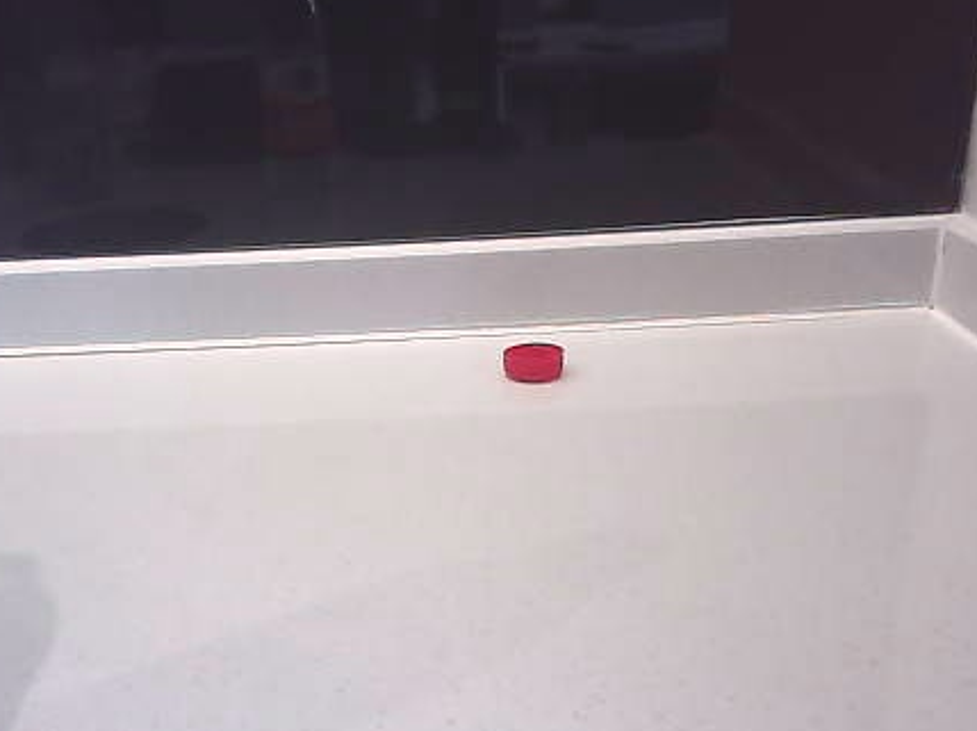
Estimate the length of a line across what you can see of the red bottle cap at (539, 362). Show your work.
Actual size ~ 3.1 cm
Endpoints: (504, 362), (561, 362)
Size in pixels = 561 - 504 = 57 px
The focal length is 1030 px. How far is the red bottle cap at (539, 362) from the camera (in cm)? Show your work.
Distance = focal length * actual size / size in pixels = 1030 * 3.1 / 57 = 56.0 cm
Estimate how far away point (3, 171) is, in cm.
62.8
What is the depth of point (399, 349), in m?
0.62
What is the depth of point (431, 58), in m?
0.59
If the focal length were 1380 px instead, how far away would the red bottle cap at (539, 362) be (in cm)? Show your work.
Distance = focal length * actual size / size in pixels = 1380 * 3.1 / 57 = 75.1 cm
